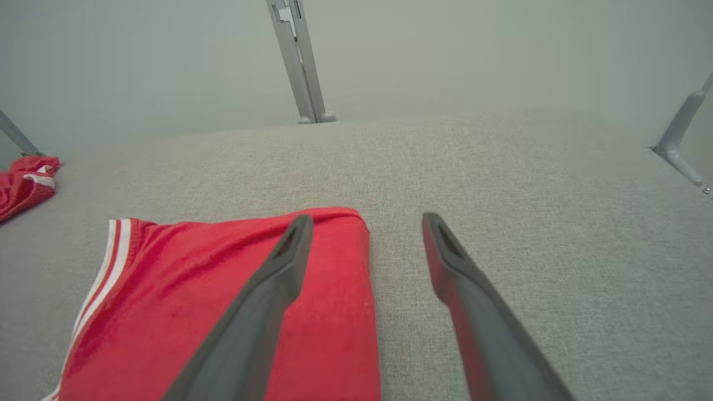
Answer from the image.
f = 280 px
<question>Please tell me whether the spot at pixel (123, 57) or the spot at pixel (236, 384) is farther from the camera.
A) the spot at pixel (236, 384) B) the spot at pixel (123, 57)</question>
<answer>B</answer>
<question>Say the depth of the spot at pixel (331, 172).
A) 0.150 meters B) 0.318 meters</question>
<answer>B</answer>
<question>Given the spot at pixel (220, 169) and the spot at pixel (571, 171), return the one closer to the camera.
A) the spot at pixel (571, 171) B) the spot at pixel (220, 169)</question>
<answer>A</answer>
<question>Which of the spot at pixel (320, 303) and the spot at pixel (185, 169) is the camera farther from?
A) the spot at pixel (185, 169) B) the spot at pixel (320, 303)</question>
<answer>A</answer>
